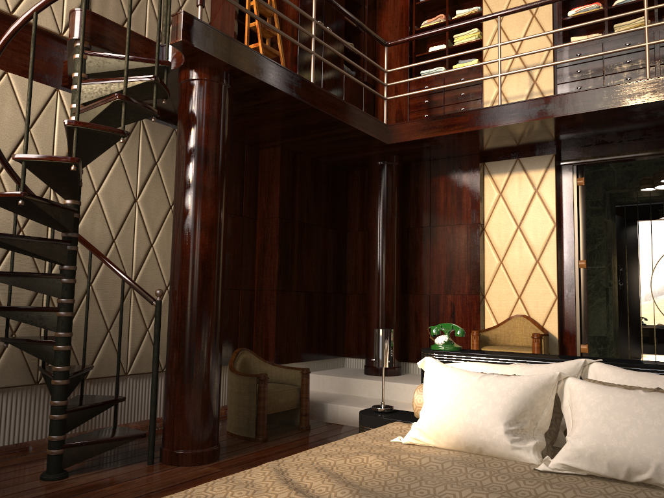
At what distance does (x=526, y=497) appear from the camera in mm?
1486

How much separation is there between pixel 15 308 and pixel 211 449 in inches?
49.1

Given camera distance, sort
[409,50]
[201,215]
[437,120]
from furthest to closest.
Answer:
[409,50] > [437,120] > [201,215]

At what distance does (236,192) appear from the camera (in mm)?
4740

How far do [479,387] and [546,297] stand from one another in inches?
117

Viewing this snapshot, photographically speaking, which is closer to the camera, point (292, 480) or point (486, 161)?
point (292, 480)

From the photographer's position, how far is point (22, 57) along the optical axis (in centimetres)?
342

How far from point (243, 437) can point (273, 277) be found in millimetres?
1457

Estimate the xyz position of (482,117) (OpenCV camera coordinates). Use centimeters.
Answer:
(113, -98, 431)

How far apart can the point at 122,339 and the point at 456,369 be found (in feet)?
8.31

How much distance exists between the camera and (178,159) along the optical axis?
3.28 metres

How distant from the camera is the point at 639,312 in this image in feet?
19.5

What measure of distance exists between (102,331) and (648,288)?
17.2 feet

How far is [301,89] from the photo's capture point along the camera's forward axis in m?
3.79

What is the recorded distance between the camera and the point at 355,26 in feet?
18.6

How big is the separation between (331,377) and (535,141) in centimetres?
255

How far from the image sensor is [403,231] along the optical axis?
5.32m

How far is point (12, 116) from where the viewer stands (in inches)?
128

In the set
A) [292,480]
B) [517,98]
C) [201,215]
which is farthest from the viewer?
[517,98]

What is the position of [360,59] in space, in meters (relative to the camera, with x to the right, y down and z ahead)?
(0.28, -1.89, 5.75)

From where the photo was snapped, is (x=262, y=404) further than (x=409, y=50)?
No

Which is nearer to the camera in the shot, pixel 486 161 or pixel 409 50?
pixel 486 161

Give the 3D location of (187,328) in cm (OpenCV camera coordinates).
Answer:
(-79, 43, 313)
